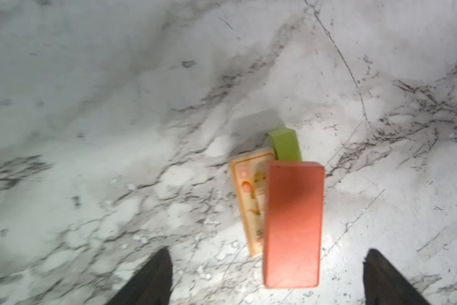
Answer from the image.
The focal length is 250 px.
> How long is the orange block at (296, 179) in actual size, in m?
0.061 m
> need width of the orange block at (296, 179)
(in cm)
2.9 cm
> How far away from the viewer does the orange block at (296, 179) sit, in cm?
12.7 cm
